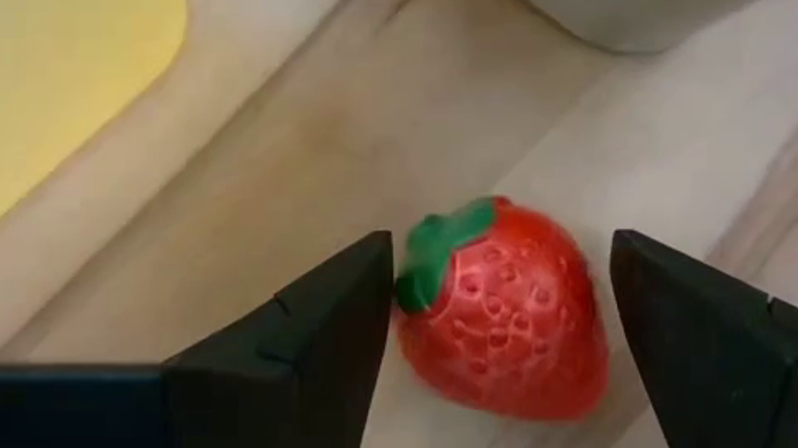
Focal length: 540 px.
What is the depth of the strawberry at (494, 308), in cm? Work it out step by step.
Actual size ≈ 3.6 cm
Opposite edges: (399, 308), (598, 308)
Size in pixels = 598 − 399 = 199 px
Distance from the camera = focal length × actual size ÷ size in pixels = 540 × 3.6 ÷ 199 = 9.8 cm
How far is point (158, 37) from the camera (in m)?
0.111
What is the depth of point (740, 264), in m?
0.117
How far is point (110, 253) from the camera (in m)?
0.115
